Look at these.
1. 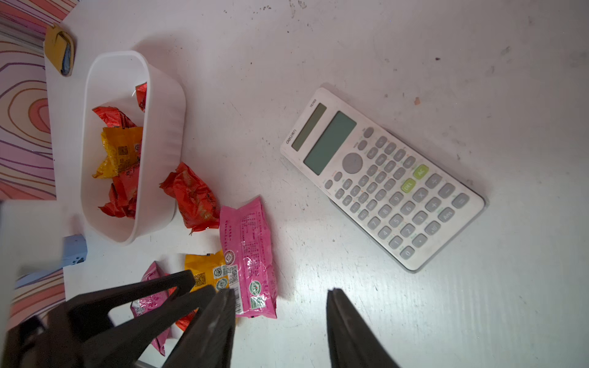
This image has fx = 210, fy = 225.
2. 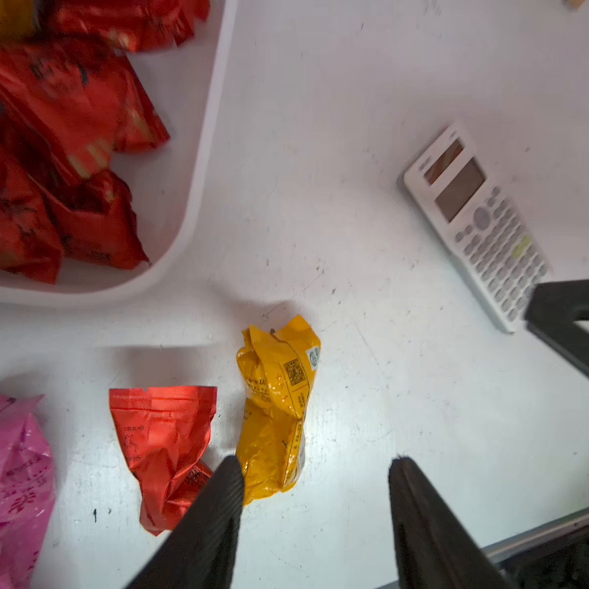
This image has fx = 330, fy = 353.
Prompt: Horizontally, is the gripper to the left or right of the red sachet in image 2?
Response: right

